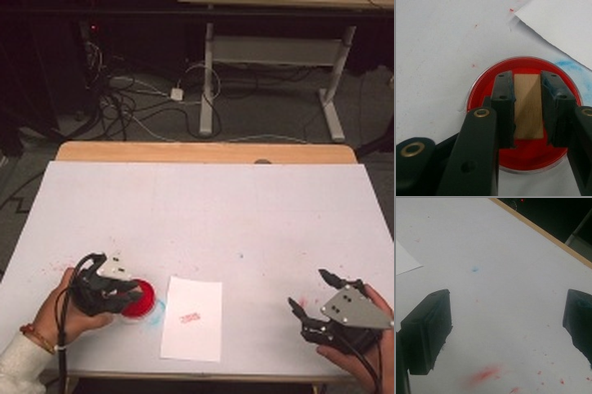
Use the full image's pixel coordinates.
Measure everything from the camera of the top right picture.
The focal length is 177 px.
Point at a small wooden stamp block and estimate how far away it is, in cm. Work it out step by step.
Location: (527, 107)
Opposite edges: (528, 74), (529, 139)
Size in the image = sqrt((529 - 528)^2 + (139 - 74)^2) = 65 px
Actual size: about 3.6 cm
Depth = focal length * actual size / size in the image = 177 * 3.6 / 65 = 9.8 cm
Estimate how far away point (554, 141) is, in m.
0.086
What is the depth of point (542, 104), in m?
0.098
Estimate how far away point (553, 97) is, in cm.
8.3
